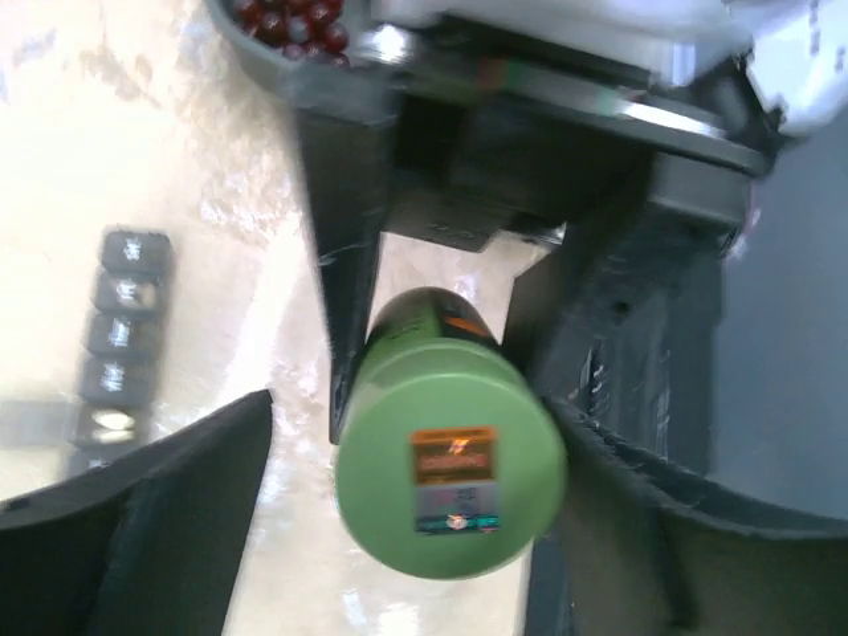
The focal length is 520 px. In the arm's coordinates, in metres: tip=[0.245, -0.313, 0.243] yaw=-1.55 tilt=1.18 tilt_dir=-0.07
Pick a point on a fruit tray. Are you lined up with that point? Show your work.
Fruit tray: pixel (272, 36)
Going straight down, the gripper lands at: (403, 407)
Error right in the picture ~ -0.077 m
Error up in the picture ~ 0.301 m
Picture right, in the arm's axes = (cos(yaw), sin(yaw)) = (cos(-1.55), sin(-1.55)) = (0.021, -1.000)
Picture up, in the arm's axes = (-sin(yaw), cos(yaw)) = (1.000, 0.021)
Move = error right * picture right + error up * picture up = -0.077 * (0.021, -1.000) + 0.301 * (1.000, 0.021) = (0.299, 0.083) m
New position = tip + move = (0.245, -0.313) + (0.299, 0.083) = (0.544, -0.230) m
Length of the move = sqrt(0.299**2 + 0.083**2) = 0.310 m
Lined up (within 0.02 m)? 0.310 >= 0.02, so no
